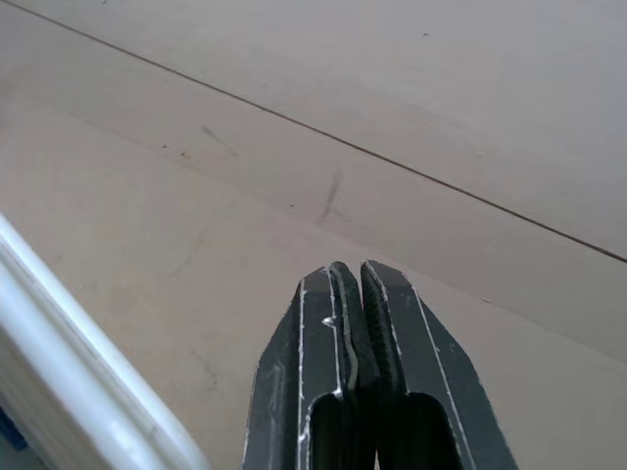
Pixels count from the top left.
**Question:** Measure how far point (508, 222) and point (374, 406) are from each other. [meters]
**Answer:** 0.100

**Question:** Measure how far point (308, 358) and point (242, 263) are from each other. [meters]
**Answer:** 0.069

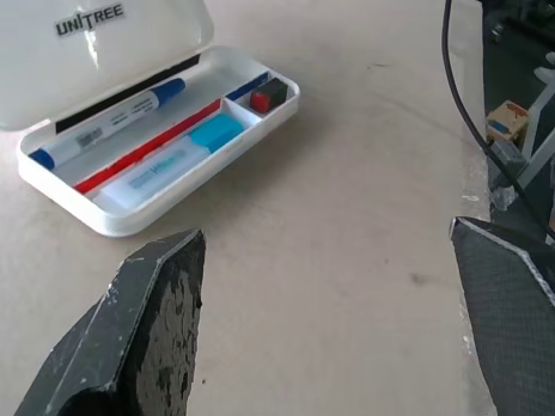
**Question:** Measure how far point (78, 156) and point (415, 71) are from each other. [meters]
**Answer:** 0.324

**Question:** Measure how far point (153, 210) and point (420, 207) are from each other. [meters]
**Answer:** 0.174

